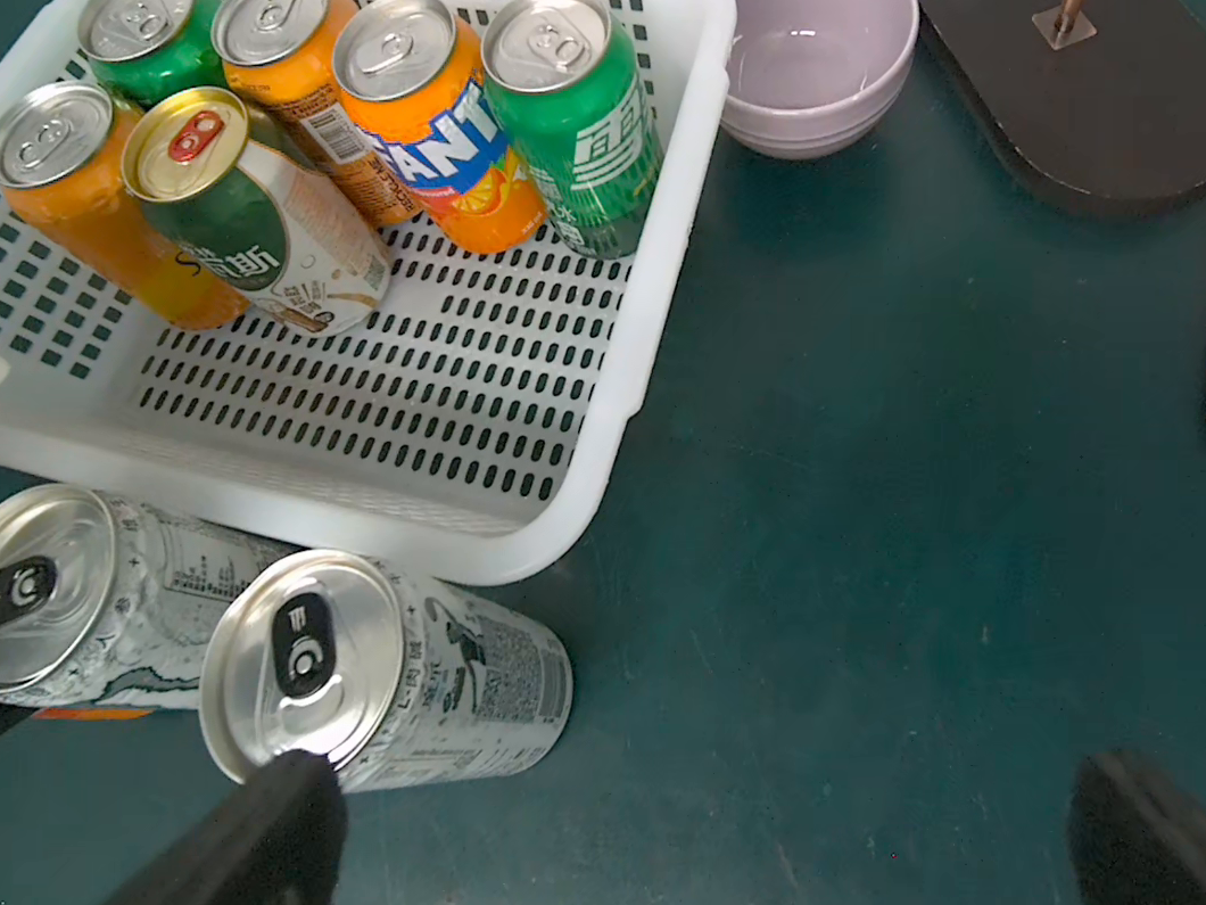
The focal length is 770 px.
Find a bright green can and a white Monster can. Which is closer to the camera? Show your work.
Bright green can: pixel (566, 85), depth ≈ 30.3 cm
White Monster can: pixel (368, 665), depth ≈ 19.5 cm
Depths: 19.5 < 30.3
Answer: white Monster can
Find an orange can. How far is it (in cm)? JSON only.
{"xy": [406, 48], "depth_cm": 32.3}
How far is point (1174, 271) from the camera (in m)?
0.37
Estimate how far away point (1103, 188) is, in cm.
37.3
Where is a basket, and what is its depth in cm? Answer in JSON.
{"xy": [421, 437], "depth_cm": 37.8}
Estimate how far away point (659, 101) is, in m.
0.39
